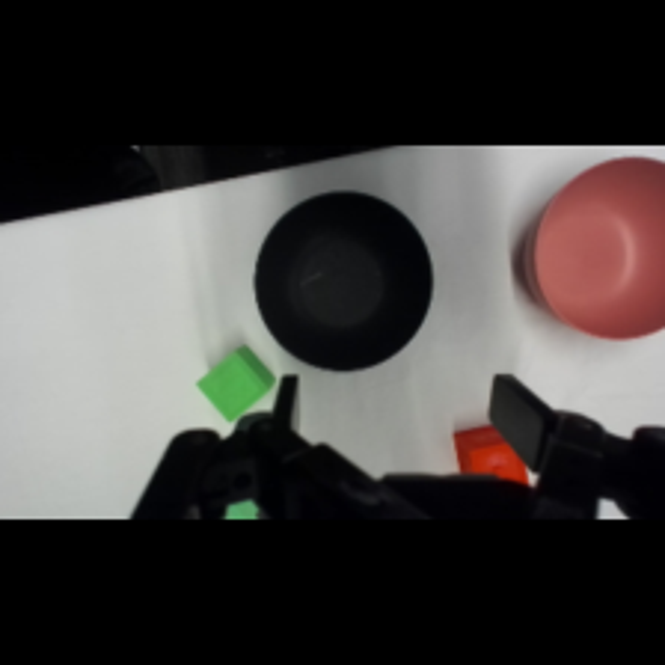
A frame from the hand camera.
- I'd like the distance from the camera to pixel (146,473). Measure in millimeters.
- 439 mm.
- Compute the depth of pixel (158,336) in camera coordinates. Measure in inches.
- 16.7 in.
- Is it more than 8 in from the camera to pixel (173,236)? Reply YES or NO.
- YES.
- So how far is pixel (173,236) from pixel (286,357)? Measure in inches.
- 7.5 in.
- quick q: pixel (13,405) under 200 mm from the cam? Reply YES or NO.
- NO.
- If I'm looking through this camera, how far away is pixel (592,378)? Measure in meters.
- 0.426 m.
